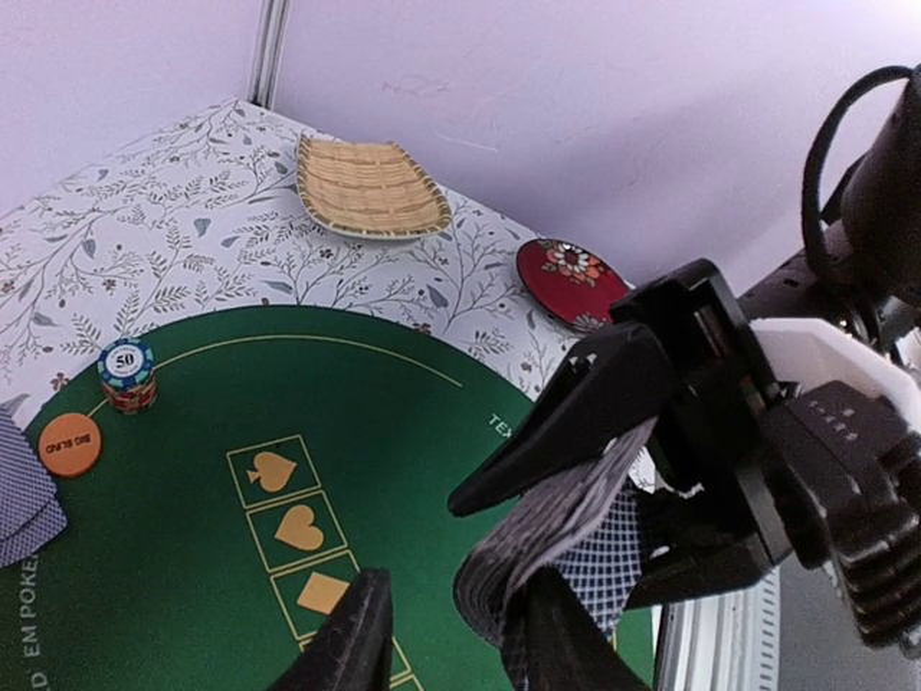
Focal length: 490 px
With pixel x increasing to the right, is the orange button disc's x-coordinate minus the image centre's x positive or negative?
negative
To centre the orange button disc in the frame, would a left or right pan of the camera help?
left
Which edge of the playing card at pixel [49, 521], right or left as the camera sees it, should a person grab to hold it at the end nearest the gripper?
right
